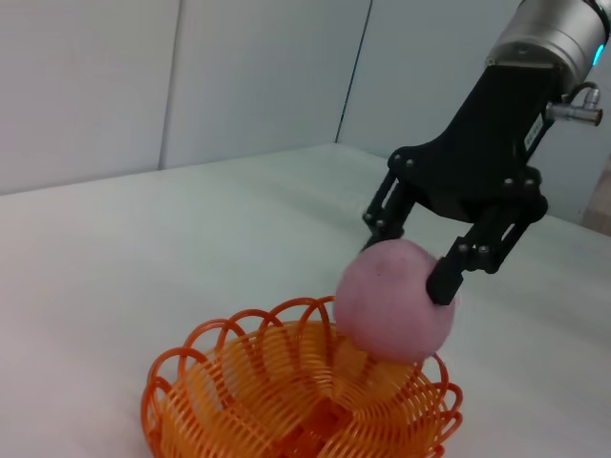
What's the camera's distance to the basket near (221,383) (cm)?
about 28.0cm
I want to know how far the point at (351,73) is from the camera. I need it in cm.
about 85.0cm
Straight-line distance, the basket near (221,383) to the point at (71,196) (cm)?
about 29.0cm
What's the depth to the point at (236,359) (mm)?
about 292mm
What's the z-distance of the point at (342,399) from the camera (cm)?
about 31.1cm
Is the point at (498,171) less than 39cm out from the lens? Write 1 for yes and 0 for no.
1
